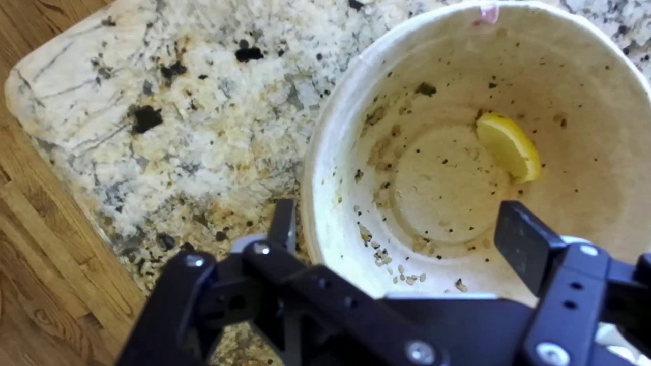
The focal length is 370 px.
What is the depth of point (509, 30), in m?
0.200
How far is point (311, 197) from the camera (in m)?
0.187
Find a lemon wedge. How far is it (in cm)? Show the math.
Location: (509, 147)
Opposite edges: (482, 114), (536, 178)
Size in pixels = sqrt((536 - 482)^2 + (178 - 114)^2) = 84 px
Physical size: about 5.5 cm
Distance from the camera = focal length * physical size / size in pixels = 370 * 5.5 / 84 = 24.2 cm
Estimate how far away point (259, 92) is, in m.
0.246
